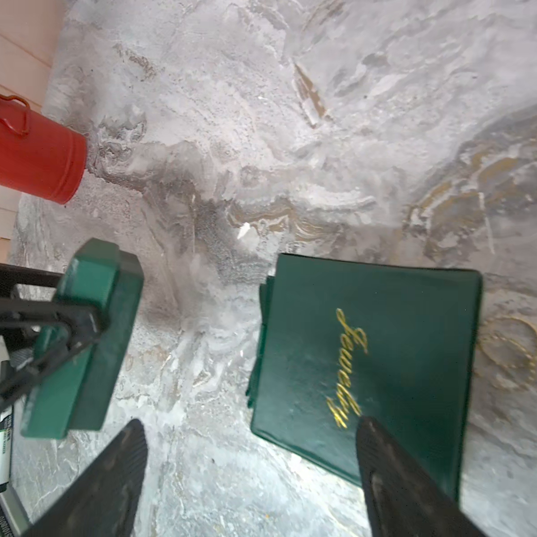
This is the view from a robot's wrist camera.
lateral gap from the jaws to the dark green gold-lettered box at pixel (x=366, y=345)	right 45 millimetres
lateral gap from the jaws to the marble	right 106 millimetres
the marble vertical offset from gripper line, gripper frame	up 76 millimetres
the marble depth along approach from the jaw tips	90 millimetres
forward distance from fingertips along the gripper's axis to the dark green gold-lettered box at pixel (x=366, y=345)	35 millimetres
